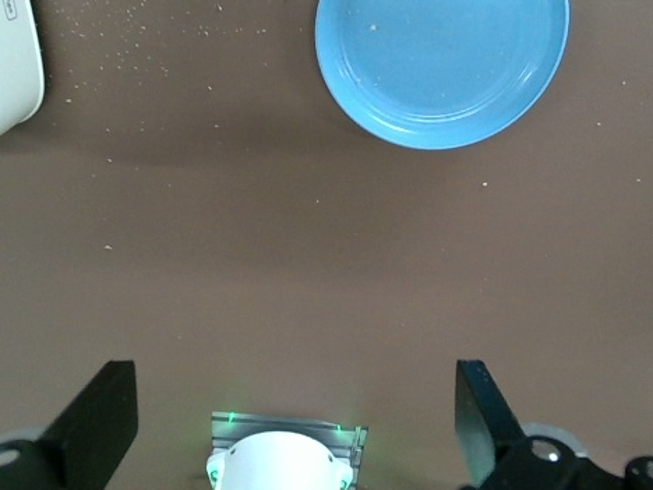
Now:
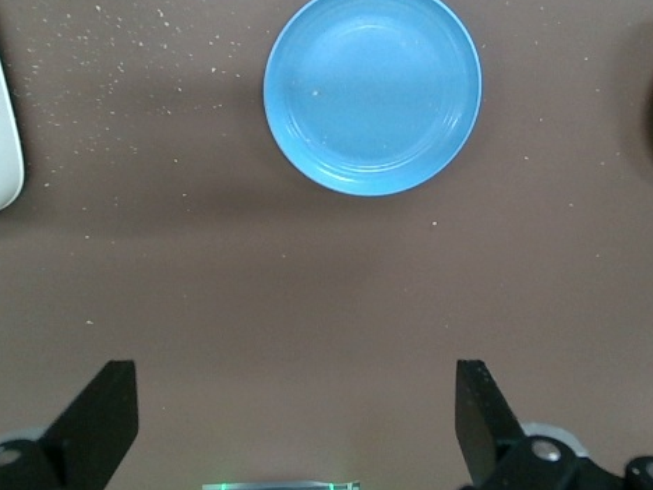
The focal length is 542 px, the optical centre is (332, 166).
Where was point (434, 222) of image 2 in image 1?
[485, 183]
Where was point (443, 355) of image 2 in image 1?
[471, 318]
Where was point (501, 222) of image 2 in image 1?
[558, 190]
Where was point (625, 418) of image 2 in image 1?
[649, 399]
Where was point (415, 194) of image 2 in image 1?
[468, 151]
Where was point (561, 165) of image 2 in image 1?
[637, 136]
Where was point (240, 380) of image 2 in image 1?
[259, 319]
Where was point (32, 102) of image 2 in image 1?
[56, 7]
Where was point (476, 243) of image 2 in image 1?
[526, 209]
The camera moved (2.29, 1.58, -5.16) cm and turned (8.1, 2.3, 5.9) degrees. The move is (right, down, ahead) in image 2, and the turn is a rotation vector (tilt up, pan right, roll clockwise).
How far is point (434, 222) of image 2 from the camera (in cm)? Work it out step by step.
Same point in image 1: (485, 183)
Lens distortion: small
With the camera's turn undone = (485, 183) rotated by (-8.1, -2.3, -5.9) degrees = (468, 245)
Shift in x = 468 − 434 = 34 px
Pixels from centre = 468 − 332 = 136 px
Depth = (focal length × move right − pixels from centre × move ahead) ÷ shift = (542 × 2.29 − 136 × (-5.16)) ÷ 34 = (1241.18 − (-701.76)) ÷ 34 = 1942.94 ÷ 34 = 57.1 cm
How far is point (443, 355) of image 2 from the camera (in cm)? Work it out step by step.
Same point in image 1: (471, 318)
Lens distortion: small
With the camera's turn undone = (471, 318) rotated by (-8.1, -2.3, -5.9) degrees = (474, 387)
Shift in y = 387 − 355 = 32 px
Pixels from centre = 387 − 166 = 221 px
Depth = (focal length × move down − pixels from centre × move ahead) ÷ shift = (542 × 1.58 − 221 × (-5.16)) ÷ 32 = (856.36 − (-1140.36)) ÷ 32 = 1996.72 ÷ 32 = 62.4 cm
